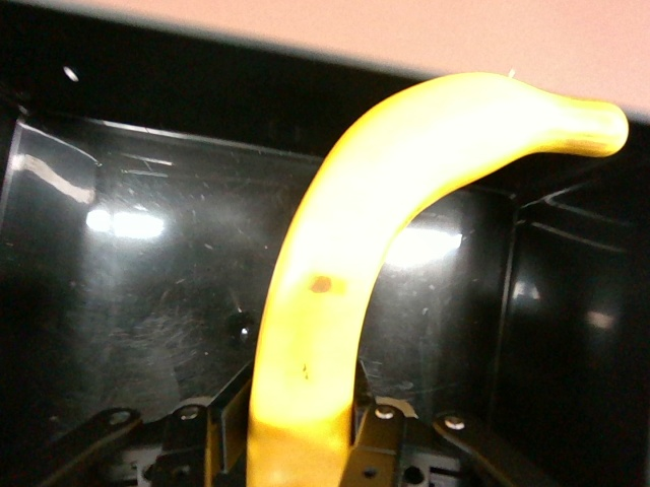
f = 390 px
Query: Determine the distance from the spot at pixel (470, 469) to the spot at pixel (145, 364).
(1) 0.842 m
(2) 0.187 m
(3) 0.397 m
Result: (2) 0.187 m
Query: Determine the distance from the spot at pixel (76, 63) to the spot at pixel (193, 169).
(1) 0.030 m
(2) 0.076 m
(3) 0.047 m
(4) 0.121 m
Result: (2) 0.076 m
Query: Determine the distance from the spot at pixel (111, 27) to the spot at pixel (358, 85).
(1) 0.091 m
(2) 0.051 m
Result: (1) 0.091 m
